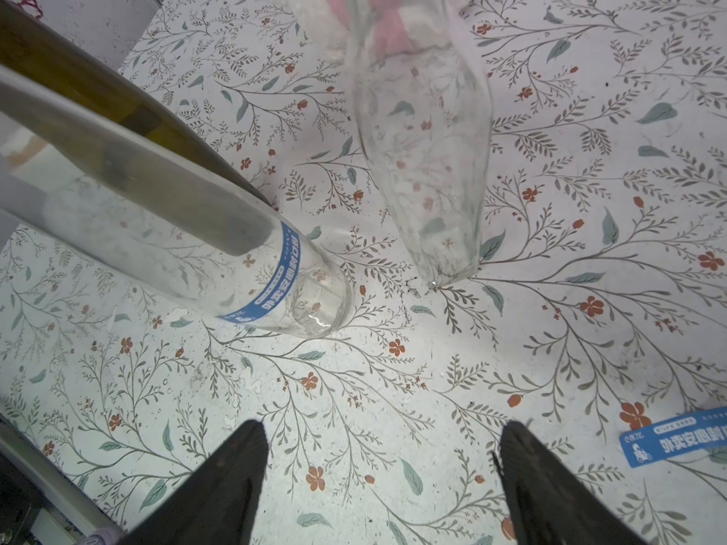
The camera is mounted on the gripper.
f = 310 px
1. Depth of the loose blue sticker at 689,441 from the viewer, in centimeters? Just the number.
19.6
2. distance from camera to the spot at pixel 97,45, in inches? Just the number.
24.3
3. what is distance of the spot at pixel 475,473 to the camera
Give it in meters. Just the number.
0.233
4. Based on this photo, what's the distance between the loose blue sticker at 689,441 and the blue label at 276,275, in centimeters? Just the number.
29.7
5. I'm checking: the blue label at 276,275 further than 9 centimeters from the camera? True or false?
true
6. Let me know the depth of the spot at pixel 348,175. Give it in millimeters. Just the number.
357
